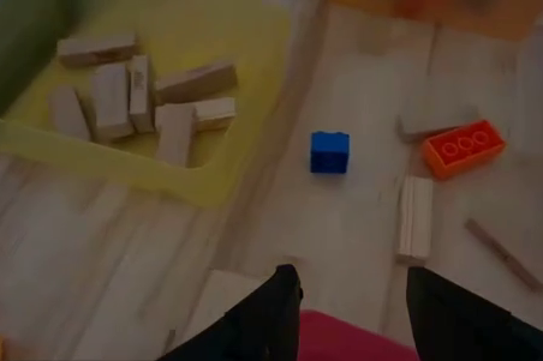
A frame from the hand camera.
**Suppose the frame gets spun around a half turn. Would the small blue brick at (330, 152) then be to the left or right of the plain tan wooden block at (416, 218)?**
Right.

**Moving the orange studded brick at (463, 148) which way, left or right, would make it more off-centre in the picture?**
Right.

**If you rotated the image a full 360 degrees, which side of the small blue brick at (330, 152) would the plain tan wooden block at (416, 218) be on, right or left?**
Right.

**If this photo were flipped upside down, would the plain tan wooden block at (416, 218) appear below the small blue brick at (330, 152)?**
No.

